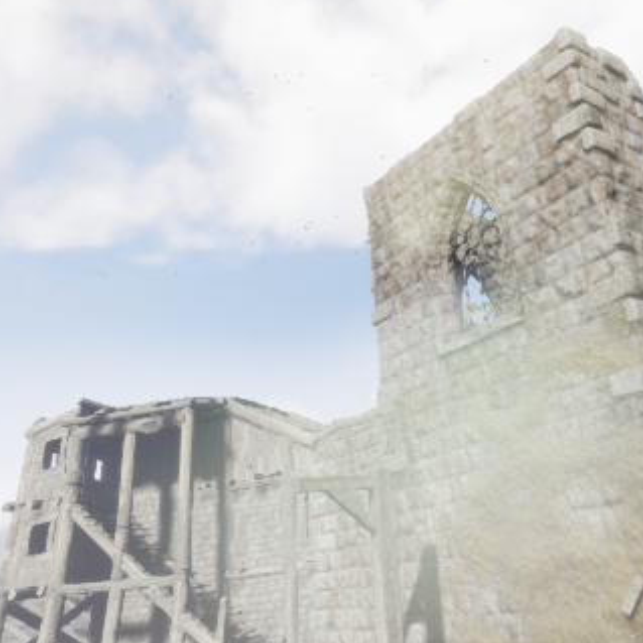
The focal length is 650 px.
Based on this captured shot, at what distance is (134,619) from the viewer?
80.6ft

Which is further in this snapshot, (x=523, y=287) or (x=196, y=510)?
(x=196, y=510)

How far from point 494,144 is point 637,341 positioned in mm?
4688

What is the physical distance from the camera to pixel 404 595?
11750mm

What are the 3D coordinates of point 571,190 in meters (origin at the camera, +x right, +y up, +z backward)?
(3.90, 2.05, -9.38)

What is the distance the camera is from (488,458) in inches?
406

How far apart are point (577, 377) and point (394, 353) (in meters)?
4.55

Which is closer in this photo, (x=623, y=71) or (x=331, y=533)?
(x=623, y=71)

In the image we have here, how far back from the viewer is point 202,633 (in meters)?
20.9

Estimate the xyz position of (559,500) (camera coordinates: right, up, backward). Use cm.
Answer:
(342, -253, -899)

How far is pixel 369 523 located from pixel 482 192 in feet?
19.2

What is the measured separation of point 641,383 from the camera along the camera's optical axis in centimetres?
798

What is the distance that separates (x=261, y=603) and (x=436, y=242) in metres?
15.5

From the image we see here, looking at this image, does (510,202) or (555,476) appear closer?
(555,476)

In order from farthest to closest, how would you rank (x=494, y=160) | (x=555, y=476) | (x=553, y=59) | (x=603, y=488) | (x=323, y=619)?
(x=323, y=619) > (x=494, y=160) > (x=553, y=59) > (x=555, y=476) > (x=603, y=488)

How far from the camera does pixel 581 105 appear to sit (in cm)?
930

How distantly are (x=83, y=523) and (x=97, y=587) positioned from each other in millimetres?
2245

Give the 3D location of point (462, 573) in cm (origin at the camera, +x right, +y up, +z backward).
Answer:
(234, -401, -1053)

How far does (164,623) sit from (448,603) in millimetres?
15998

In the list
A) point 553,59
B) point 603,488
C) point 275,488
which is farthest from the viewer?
point 275,488

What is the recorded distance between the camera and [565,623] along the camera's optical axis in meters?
8.70

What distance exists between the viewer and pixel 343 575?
1571 centimetres

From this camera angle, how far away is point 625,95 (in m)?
10.3
